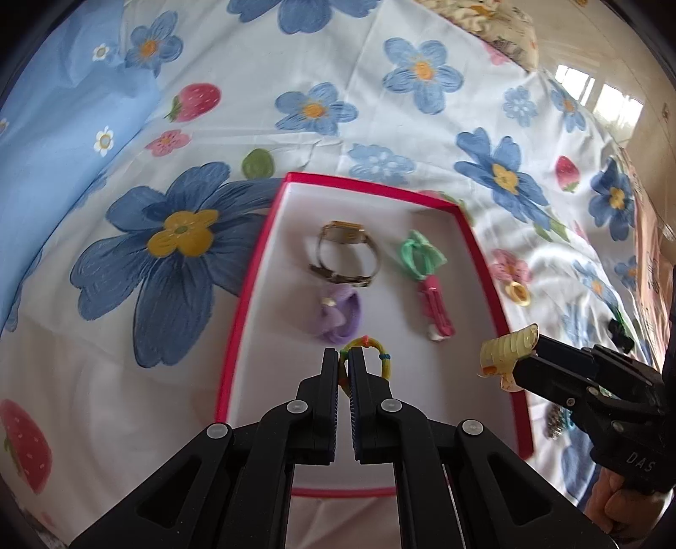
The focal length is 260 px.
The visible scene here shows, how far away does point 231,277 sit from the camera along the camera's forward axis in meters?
0.205

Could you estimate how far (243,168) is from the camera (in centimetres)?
32.1

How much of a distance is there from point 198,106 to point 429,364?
1.838ft

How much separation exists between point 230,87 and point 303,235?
0.386 meters

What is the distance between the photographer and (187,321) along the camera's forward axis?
183 mm

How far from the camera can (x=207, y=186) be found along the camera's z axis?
0.282 metres

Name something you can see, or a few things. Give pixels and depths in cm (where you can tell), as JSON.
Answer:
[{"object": "red-rimmed white tray", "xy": [249, 292], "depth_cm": 17.4}, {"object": "black hair tie", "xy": [619, 330]}, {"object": "yellow ring", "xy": [518, 292]}, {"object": "watch", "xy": [347, 254], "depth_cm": 24.0}, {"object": "green-and-pink clip", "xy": [427, 279], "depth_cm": 22.2}, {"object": "purple hair tie", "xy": [340, 317]}]

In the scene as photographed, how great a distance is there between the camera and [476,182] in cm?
42.1

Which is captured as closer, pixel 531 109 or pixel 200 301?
pixel 200 301

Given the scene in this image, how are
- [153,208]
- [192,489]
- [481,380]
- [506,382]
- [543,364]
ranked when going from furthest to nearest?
1. [153,208]
2. [481,380]
3. [506,382]
4. [543,364]
5. [192,489]

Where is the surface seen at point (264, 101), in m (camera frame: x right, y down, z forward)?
(-0.142, -0.340, 0.367)

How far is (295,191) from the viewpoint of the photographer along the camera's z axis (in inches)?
10.82

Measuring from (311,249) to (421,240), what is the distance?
107mm

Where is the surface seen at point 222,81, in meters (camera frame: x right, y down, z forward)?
(-0.227, -0.392, 0.335)

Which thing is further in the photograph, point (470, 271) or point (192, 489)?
point (470, 271)

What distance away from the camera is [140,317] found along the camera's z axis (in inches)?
7.04

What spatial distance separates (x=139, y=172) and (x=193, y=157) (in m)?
0.091

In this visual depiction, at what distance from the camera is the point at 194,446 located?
0.057 m
